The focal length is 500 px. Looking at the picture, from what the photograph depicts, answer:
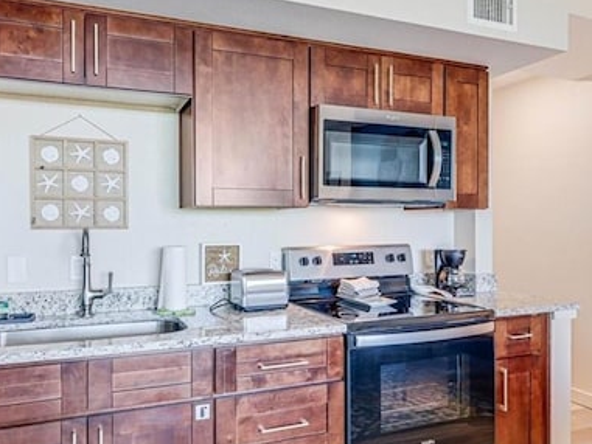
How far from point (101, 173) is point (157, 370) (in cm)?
102

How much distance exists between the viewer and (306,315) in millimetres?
2213

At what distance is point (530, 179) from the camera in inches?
168

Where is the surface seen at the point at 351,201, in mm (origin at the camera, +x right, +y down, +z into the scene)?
(262, -99, 2438)

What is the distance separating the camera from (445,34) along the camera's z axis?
2.39 metres

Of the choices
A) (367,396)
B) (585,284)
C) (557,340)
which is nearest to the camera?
(367,396)

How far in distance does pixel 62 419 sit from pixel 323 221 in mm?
1660

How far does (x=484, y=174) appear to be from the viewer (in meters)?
2.88

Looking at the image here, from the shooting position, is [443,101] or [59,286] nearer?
[59,286]

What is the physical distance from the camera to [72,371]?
5.32ft

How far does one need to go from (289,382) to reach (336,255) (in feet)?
3.06

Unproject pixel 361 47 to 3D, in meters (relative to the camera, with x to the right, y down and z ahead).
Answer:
(0.31, -0.86, 2.52)

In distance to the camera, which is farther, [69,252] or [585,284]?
[585,284]

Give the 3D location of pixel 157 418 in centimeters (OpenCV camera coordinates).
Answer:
(-50, 71, 173)

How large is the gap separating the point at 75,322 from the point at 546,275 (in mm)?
3577

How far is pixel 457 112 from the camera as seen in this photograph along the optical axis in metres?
2.79

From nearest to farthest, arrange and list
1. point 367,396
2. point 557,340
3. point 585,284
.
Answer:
point 367,396
point 557,340
point 585,284

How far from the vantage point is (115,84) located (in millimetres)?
1998

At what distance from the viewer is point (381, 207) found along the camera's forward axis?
297 centimetres

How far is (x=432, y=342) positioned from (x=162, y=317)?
1.19 m

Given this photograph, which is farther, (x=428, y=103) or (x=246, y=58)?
(x=428, y=103)

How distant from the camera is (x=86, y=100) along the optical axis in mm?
2213

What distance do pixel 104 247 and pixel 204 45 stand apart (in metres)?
1.02
